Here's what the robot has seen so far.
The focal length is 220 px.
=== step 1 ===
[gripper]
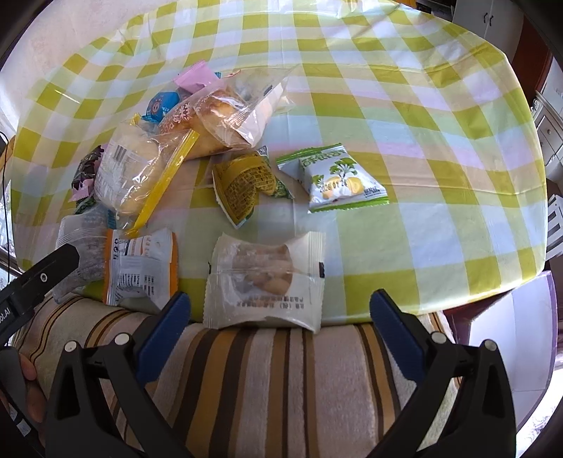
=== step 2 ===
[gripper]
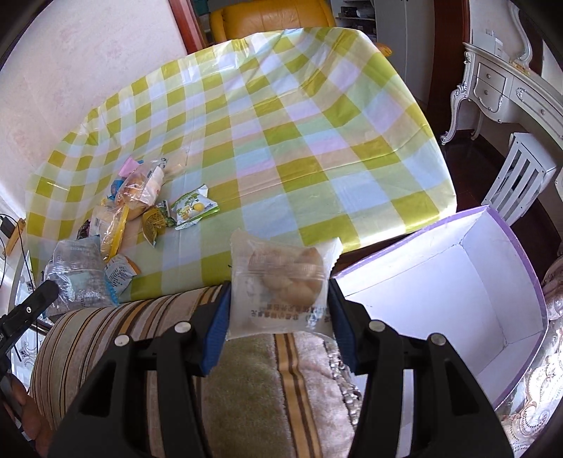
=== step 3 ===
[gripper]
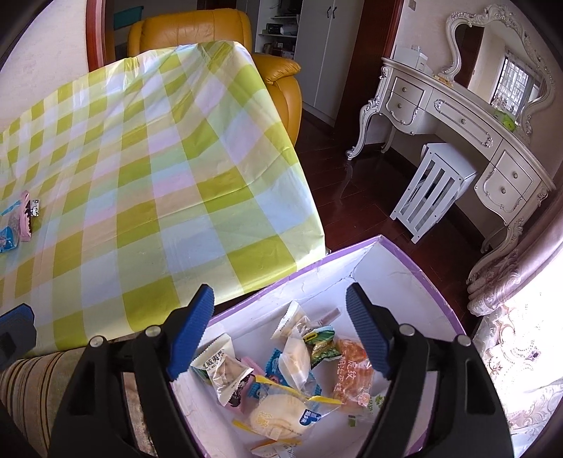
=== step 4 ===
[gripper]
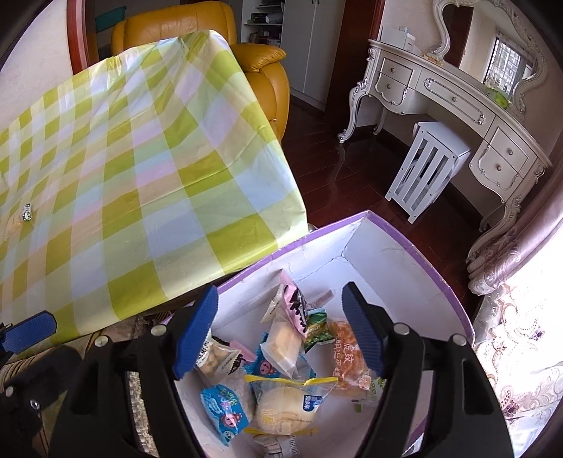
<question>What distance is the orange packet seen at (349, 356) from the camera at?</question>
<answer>approx. 22.0 cm</answer>
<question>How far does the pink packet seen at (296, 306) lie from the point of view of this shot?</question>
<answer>approx. 26.1 cm</answer>
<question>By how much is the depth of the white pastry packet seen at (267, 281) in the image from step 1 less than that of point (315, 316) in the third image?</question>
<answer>18.9 cm</answer>
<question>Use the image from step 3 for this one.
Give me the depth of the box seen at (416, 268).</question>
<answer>approx. 24.5 cm</answer>
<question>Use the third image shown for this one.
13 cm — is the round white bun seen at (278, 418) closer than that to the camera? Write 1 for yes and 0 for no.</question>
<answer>0</answer>
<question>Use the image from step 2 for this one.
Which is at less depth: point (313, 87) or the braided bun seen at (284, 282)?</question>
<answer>the braided bun seen at (284, 282)</answer>
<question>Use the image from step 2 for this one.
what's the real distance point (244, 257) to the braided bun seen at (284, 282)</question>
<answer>approx. 2.9 cm</answer>
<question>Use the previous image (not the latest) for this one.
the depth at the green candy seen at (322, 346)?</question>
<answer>approx. 25.6 cm</answer>
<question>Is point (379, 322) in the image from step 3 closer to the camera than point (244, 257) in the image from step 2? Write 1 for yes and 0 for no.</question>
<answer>1</answer>
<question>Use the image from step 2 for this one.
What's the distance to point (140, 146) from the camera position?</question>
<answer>approx. 45.5 cm</answer>
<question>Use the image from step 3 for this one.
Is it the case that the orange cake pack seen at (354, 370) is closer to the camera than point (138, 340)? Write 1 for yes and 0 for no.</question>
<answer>0</answer>
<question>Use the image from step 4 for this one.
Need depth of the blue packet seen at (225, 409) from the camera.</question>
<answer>approx. 15.6 cm</answer>
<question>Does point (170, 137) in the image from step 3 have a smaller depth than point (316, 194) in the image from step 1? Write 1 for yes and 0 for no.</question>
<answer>0</answer>
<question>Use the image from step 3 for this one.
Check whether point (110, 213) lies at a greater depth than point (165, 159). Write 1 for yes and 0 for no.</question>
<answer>0</answer>
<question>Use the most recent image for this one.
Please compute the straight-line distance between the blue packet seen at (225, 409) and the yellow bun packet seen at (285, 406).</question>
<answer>approx. 6.1 cm</answer>
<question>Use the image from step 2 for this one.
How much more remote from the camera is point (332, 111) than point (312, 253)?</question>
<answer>approx. 21.5 cm</answer>
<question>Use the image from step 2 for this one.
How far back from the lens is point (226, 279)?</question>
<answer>approx. 21.6 cm</answer>
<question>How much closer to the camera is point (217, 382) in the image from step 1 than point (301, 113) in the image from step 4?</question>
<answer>161.2 cm</answer>
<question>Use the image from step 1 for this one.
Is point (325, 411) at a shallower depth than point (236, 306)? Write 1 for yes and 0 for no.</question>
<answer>1</answer>
